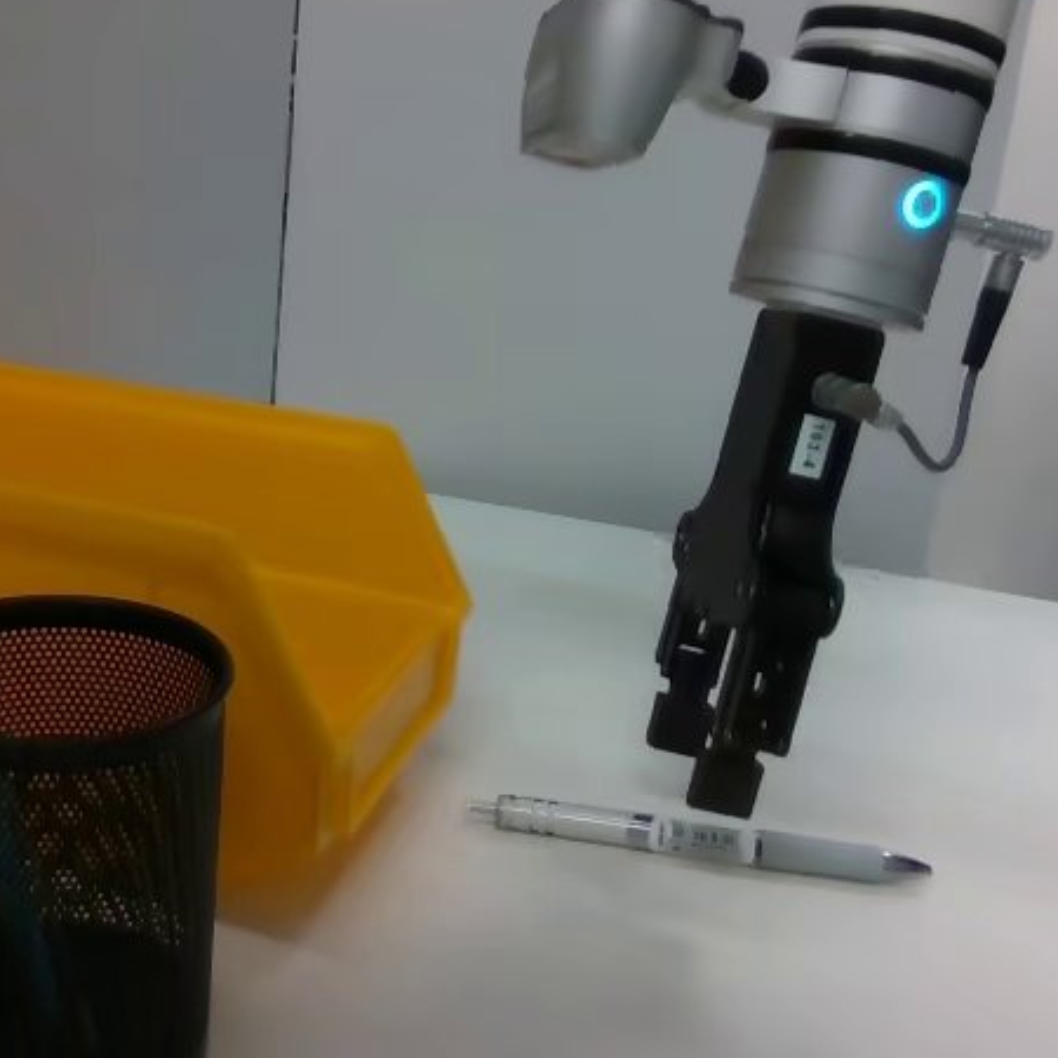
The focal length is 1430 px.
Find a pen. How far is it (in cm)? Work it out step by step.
Position in the image: (706, 835)
Endpoints: (468, 809), (929, 873)
Apparent size = √((929 − 468)² + (873 − 809)²) = 465 px
Real size ≈ 14.9 cm
Distance = focal length × real size / apparent size = 1430 × 14.9 / 465 = 45.8 cm
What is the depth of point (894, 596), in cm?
73.7
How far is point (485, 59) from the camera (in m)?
0.81
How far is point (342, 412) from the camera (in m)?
0.88
